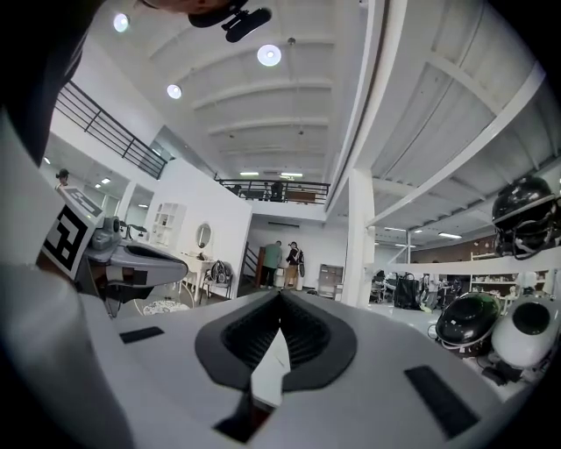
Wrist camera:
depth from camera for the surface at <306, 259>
4340 mm

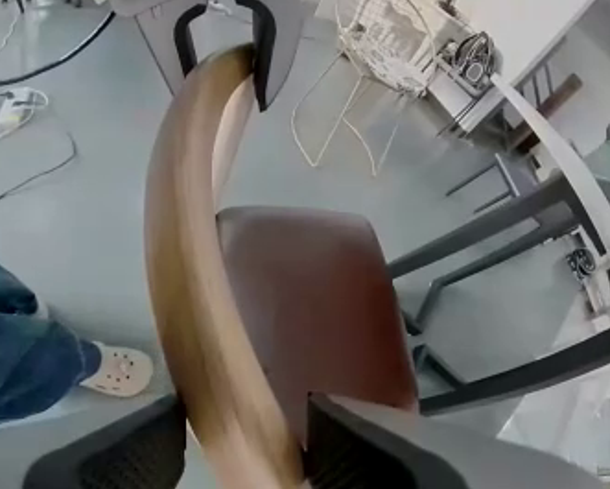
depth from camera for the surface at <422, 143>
1863 mm

